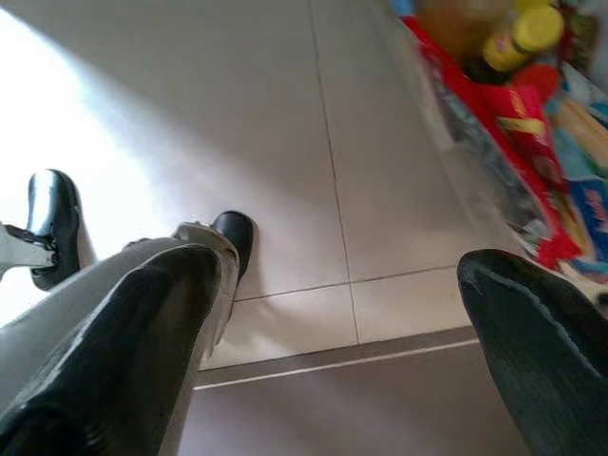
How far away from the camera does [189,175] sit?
60.9cm

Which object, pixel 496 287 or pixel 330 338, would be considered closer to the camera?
pixel 496 287

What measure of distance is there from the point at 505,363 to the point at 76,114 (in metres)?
0.67

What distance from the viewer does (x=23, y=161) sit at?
0.60 metres

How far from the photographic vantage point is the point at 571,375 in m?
0.06

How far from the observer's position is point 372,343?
0.66 metres

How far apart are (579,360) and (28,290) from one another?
732mm

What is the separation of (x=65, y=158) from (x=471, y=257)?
2.176 feet

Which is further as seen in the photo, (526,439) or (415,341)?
(415,341)

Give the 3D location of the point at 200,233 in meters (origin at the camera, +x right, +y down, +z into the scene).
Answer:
(-0.104, 0.010, 0.388)

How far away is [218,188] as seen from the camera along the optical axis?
2.017 feet

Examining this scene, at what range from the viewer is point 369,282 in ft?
2.09

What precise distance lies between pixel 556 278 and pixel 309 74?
570 millimetres

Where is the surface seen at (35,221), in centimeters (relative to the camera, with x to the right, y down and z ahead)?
(-43.2, -0.3, 61.6)

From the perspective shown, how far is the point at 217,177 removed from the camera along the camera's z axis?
611 mm

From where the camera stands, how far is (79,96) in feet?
1.91

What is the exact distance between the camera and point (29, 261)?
1.884ft

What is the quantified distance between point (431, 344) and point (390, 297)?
104 mm

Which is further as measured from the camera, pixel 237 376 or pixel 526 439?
pixel 237 376

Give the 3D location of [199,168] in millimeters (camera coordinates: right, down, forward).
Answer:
(-166, -87, 608)

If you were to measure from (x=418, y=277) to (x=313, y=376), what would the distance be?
0.24 meters
